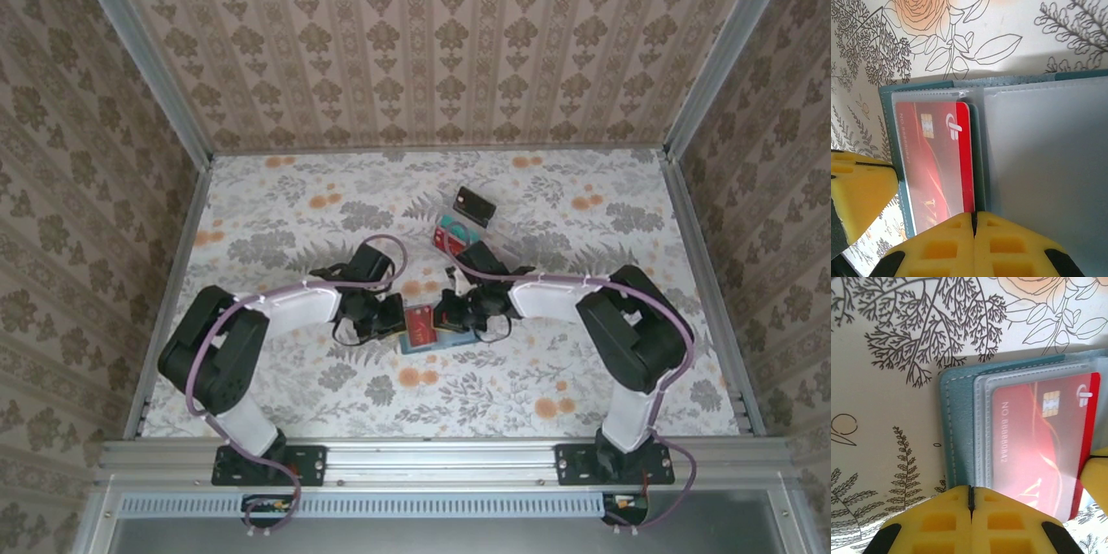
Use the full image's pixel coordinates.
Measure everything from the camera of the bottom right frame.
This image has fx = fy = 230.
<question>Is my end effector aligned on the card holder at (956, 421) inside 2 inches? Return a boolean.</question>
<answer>true</answer>
